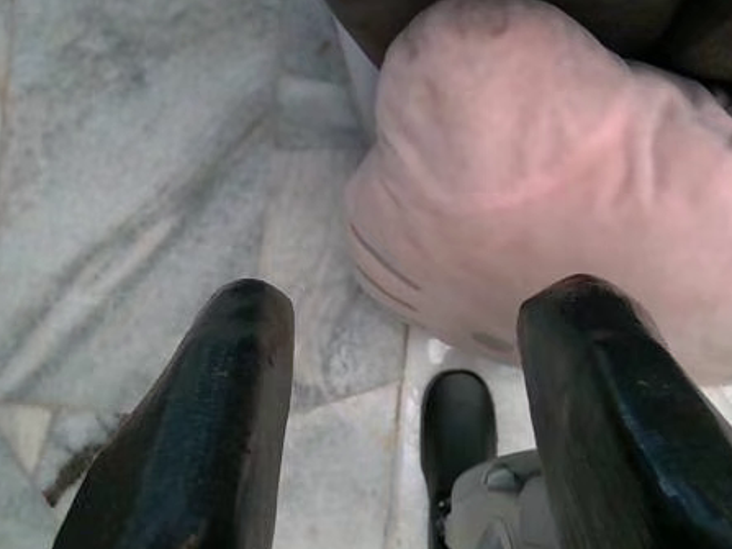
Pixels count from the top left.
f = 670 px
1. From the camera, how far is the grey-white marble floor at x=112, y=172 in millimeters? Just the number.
667
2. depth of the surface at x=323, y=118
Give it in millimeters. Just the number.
651
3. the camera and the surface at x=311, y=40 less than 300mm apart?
No
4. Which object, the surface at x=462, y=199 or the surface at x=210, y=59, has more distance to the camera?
surface at x=210, y=59
